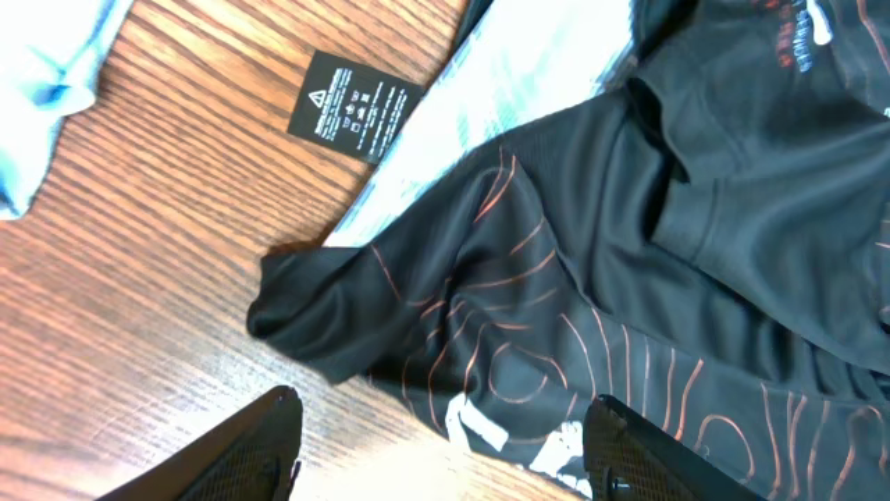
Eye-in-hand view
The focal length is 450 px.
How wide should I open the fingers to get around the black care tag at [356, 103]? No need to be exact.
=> 4 centimetres.
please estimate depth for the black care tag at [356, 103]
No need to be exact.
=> 15 centimetres.
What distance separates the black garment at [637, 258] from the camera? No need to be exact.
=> 18 centimetres.
